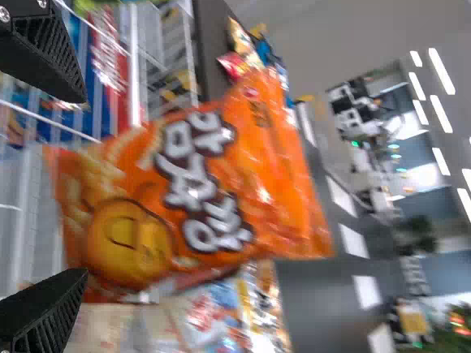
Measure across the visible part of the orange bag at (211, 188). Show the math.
Actual size ≈ 21.5 cm
Endpoints: (63, 237), (304, 159)
Size in pixels = √((304 − 63)² + (237 − 159)²) = 253 px
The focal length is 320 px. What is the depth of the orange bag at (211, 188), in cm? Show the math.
Depth = focal length × actual size ÷ size in pixels = 320 × 21.5 ÷ 253 = 27.2 cm
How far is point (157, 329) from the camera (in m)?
0.217
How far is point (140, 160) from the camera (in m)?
0.267
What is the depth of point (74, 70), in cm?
13.9
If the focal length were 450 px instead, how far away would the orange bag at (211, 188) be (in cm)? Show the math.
Depth = focal length × actual size ÷ size in pixels = 450 × 21.5 ÷ 253 = 38.2 cm
